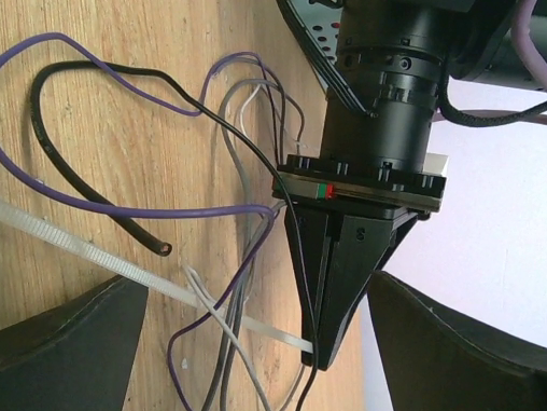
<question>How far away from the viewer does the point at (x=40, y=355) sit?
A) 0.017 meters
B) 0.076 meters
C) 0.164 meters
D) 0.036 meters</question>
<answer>B</answer>
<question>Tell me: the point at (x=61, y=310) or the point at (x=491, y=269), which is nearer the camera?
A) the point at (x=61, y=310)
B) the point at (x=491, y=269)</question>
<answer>A</answer>
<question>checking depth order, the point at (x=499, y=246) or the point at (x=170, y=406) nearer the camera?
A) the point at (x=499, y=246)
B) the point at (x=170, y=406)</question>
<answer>B</answer>
